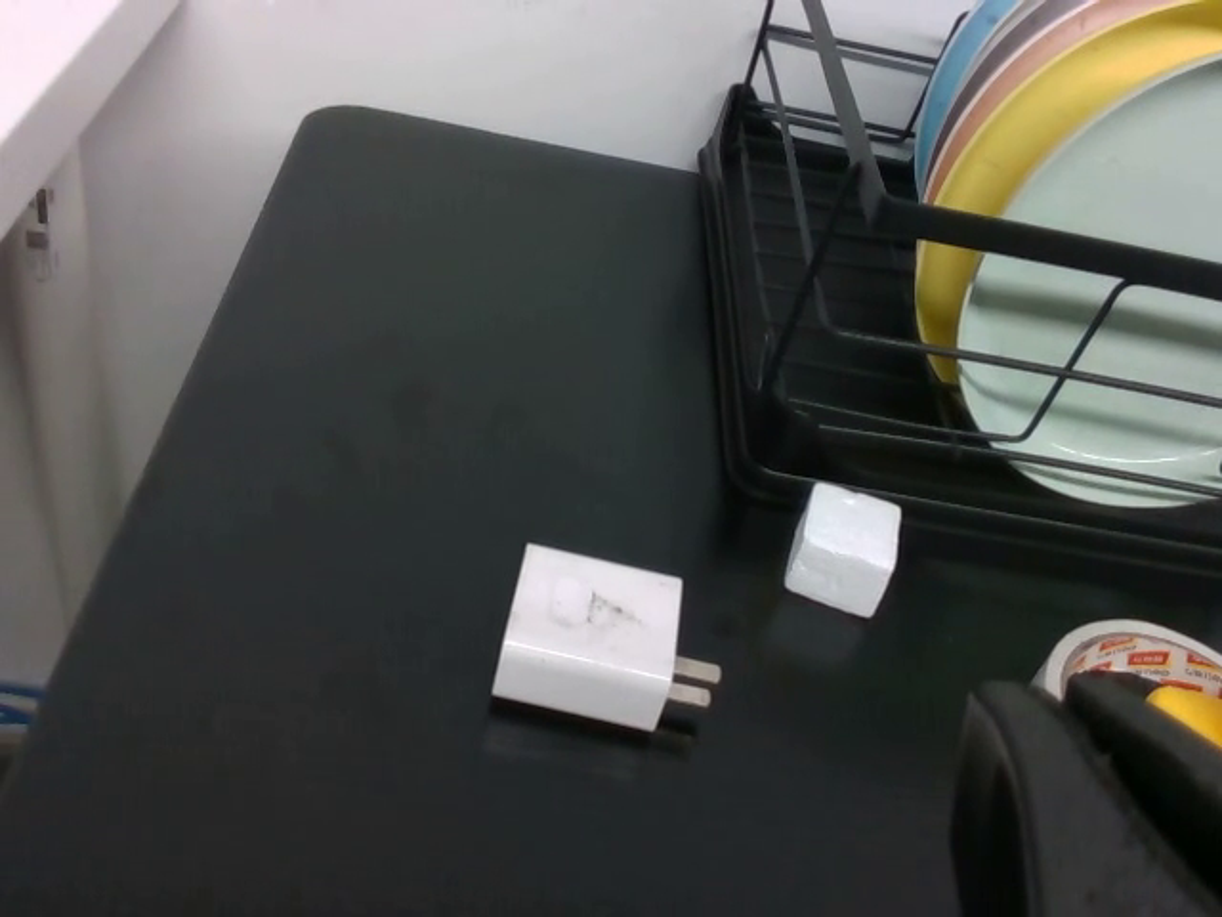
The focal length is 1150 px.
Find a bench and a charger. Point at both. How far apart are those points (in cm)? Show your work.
Bench: at (384, 476), depth ≈ 44.1 cm
Charger: at (589, 637), depth ≈ 36.1 cm
Offset across the image ≈ 9.4 cm
Depth offset = 44.1 - 36.1 = 8.0 cm
Total distance = √(offset across the image² + depth offset²) = √(9.4² + 8.0²) = 12.3 cm
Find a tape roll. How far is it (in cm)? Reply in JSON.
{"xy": [1127, 661], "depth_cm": 42.4}
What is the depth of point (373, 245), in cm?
56.5
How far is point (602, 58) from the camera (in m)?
0.68
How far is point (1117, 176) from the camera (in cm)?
45.7
